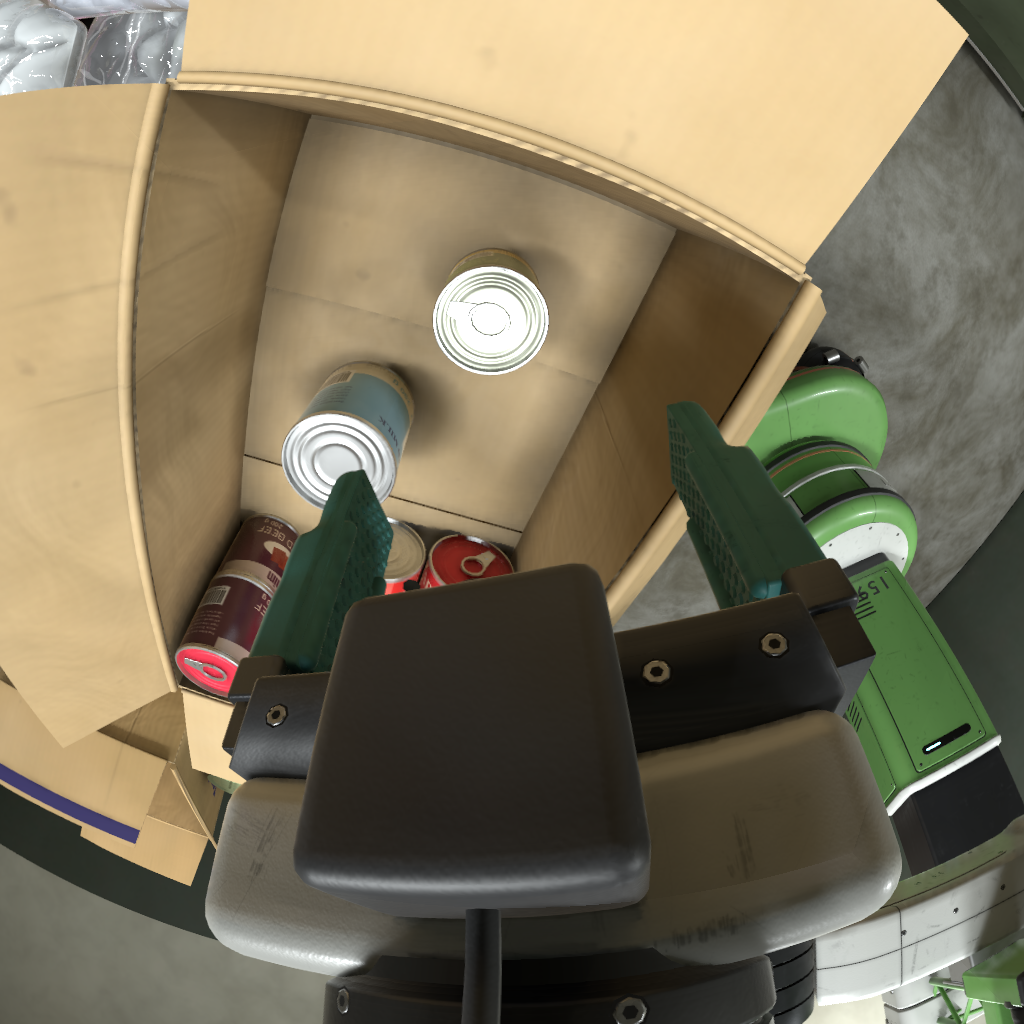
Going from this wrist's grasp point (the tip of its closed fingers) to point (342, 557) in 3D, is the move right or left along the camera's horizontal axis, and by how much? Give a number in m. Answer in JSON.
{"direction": "left", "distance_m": 0.046}

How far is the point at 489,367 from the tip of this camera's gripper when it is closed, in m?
0.133

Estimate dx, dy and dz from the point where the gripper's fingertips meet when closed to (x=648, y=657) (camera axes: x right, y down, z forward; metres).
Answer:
(0.017, 0.033, -0.090)

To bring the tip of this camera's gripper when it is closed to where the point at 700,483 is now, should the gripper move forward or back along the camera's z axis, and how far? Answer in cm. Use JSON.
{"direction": "back", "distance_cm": 4.4}

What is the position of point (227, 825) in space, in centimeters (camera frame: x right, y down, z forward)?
(-4.3, 4.7, 5.7)

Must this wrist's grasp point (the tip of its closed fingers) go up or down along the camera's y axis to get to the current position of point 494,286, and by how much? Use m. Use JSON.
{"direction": "up", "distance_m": 0.104}

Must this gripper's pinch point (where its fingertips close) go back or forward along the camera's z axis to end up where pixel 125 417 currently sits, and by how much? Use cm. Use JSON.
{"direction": "forward", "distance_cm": 2.0}

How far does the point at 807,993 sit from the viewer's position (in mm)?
168

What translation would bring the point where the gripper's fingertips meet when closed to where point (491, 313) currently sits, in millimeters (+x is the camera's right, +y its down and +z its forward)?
(-13, -92, 95)

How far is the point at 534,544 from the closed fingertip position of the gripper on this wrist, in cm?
23.9

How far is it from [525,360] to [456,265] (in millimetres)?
85

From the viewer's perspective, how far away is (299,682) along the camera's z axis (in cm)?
7.8

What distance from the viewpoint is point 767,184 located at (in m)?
0.131

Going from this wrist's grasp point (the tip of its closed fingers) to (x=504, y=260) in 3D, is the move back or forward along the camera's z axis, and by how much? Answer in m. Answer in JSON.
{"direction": "forward", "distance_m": 0.097}

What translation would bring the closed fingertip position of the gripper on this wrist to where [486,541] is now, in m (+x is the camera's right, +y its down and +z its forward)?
(-0.025, 0.038, 0.277)

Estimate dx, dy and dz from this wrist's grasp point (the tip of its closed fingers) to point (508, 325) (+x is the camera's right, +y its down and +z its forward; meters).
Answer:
(-0.004, -0.086, 0.096)

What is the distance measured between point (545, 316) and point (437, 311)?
5.7 cm

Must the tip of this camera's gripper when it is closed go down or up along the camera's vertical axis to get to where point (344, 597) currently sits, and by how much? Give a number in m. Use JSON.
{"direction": "down", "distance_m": 0.035}

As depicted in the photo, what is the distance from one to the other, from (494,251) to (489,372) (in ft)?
0.268

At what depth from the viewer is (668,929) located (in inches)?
1.51
